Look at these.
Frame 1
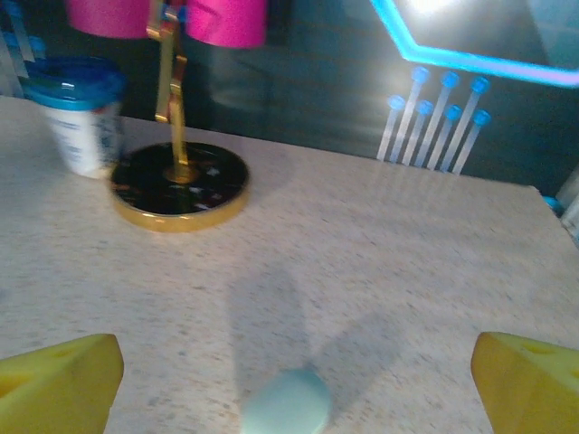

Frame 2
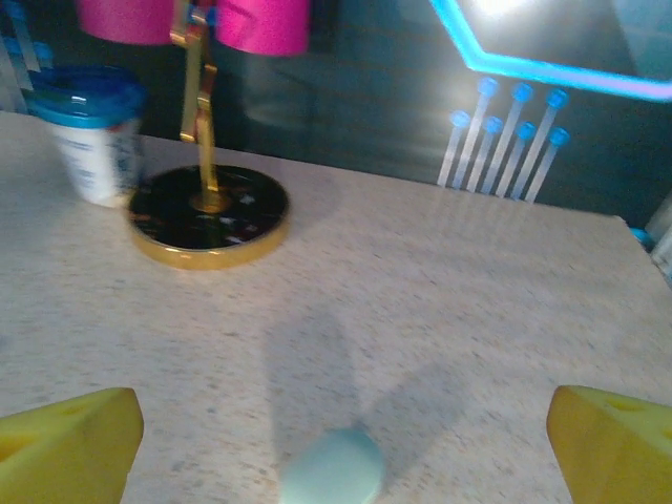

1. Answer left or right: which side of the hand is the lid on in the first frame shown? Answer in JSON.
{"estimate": "left"}
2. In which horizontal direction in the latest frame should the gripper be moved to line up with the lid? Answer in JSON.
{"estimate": "left"}
